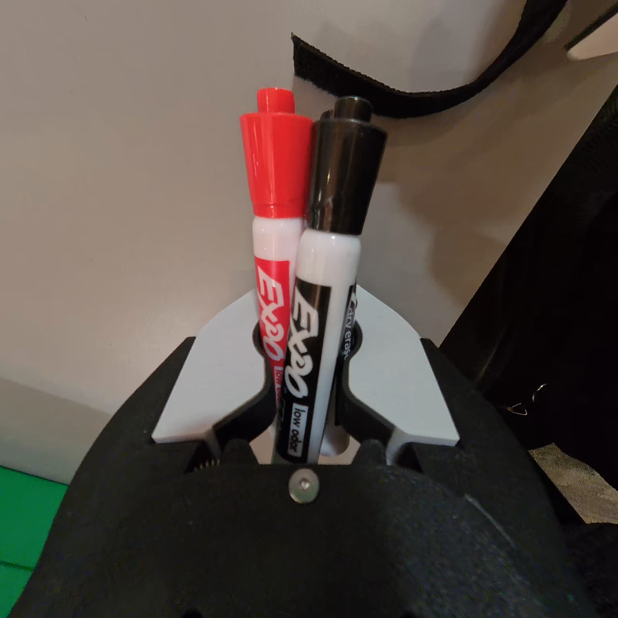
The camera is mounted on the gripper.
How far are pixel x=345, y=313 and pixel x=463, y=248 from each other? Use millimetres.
About 101 millimetres

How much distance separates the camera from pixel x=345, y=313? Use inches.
About 2.9 inches

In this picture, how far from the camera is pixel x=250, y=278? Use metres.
About 0.143 metres

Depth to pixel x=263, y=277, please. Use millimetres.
About 80 millimetres

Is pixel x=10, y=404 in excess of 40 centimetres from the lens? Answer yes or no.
No

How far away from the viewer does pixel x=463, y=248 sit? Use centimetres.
About 13.6 centimetres

